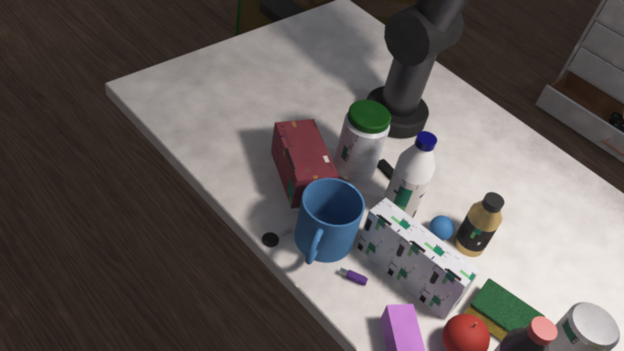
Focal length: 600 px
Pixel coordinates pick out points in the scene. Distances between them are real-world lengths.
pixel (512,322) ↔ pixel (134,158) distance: 1.403 meters.
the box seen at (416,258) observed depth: 0.837 meters.
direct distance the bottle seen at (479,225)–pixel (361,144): 0.217 meters.
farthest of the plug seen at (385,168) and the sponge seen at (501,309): The plug.
